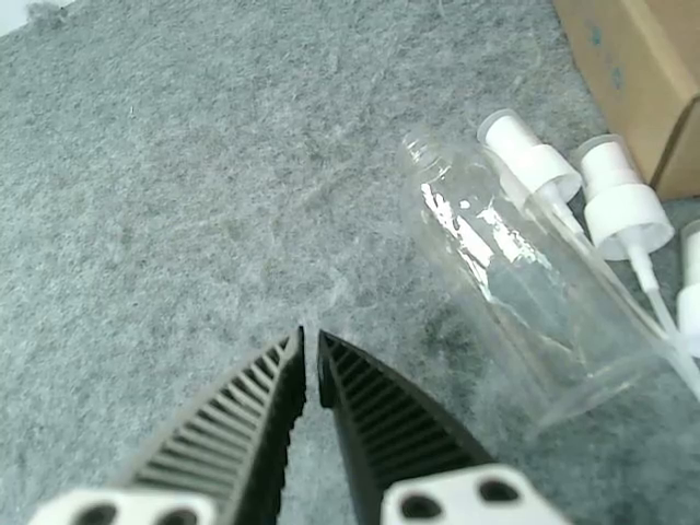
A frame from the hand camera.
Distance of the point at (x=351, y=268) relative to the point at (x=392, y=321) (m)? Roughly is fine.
0.03 m.

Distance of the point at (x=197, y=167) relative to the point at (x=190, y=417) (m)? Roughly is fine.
0.21 m.

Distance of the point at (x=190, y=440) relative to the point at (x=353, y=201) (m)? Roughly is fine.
0.15 m.

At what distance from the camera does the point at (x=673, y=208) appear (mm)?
179 mm.

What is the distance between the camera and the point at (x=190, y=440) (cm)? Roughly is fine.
9 cm.

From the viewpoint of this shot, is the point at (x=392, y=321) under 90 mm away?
No.

